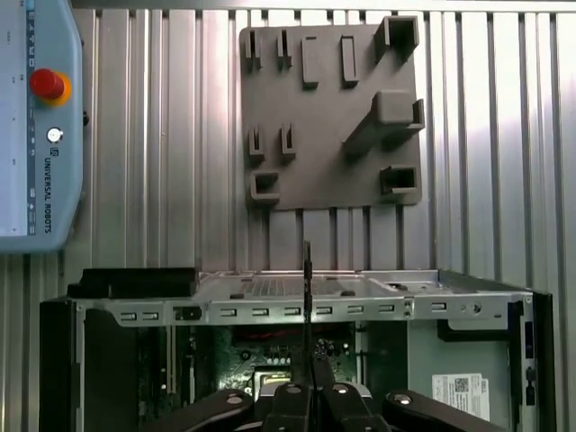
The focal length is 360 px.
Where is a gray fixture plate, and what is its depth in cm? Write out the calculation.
Position in the image: (319, 179)
Edges: (327, 26), (333, 206)
Size in the image = sqrt((333 - 327)^2 + (206 - 26)^2) = 180 px
Physical size ≈ 21.4 cm
Depth = focal length * physical size / size in the image = 360 * 21.4 / 180 = 42.8 cm
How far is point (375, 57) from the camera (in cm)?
42.1
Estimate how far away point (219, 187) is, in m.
0.42
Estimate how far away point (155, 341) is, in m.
0.39
